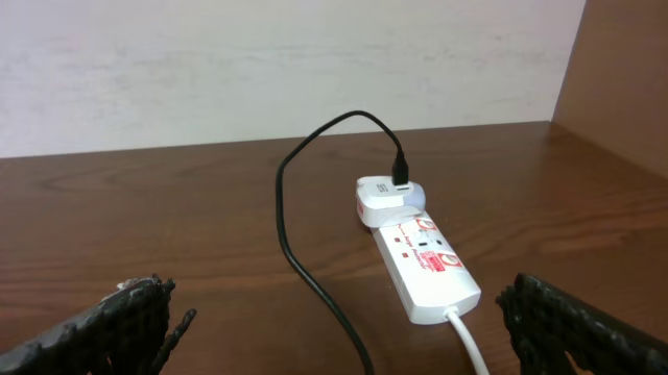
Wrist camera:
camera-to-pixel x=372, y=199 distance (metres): 0.344
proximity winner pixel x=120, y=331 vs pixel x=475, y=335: pixel x=120, y=331
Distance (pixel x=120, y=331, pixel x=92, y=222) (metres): 0.409
